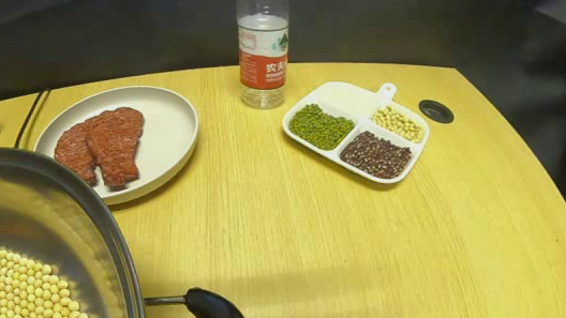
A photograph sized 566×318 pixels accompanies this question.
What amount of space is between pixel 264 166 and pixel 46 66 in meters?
0.416

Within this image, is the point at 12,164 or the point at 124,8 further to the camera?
the point at 124,8

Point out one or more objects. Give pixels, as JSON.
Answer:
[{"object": "water bottle", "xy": [262, 35]}]

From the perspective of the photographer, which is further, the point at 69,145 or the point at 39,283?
the point at 69,145

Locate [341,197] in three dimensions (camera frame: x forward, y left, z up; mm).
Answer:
(350, -61, -43)

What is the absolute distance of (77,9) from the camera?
0.406 meters

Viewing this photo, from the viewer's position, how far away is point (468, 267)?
0.292 m

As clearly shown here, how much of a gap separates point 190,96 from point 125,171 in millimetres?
188

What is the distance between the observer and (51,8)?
38.7 cm

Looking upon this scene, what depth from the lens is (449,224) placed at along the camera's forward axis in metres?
0.330

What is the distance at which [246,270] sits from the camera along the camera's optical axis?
0.283 metres

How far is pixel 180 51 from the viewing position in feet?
1.692

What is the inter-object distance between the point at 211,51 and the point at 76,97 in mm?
235

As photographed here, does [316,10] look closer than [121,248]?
No

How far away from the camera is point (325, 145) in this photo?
39.1 cm

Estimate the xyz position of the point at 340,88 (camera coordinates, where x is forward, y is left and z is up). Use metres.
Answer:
(0.478, -0.085, 0.113)

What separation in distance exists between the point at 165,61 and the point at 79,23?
15.9 centimetres

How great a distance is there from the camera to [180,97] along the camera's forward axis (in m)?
0.421
